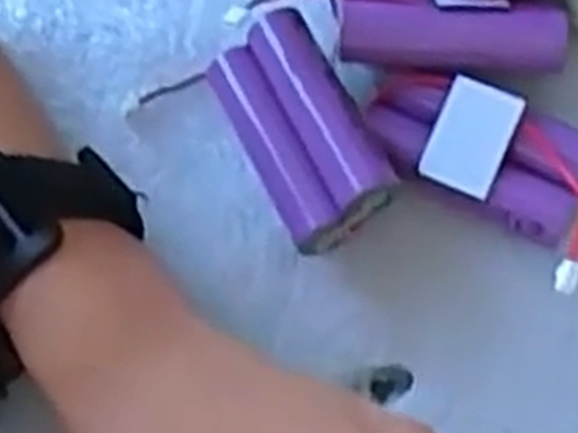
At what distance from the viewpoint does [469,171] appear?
0.331 m

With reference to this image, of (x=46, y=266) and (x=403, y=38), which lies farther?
(x=403, y=38)

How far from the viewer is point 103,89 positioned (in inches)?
14.62

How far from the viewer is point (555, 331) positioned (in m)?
0.335

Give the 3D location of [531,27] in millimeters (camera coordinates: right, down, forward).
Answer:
(70, -54, 336)

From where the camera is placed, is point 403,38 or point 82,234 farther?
point 403,38

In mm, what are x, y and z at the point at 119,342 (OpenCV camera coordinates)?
(-41, 30, 290)

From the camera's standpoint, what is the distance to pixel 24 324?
0.290 m

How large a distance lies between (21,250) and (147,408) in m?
0.051

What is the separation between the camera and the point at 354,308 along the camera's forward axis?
345 millimetres

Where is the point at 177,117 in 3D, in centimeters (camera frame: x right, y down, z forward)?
(-3.5, -3.1, 36.4)

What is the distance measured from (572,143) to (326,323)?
88mm

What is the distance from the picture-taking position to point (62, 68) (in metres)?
0.378

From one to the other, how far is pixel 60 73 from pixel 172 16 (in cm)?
4.1

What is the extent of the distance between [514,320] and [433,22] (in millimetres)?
88

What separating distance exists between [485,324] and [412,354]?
0.022 meters

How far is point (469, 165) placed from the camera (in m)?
0.331

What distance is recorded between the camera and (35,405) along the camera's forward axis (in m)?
0.330

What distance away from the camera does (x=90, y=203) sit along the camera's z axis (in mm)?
316

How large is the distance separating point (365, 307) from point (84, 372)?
93 millimetres
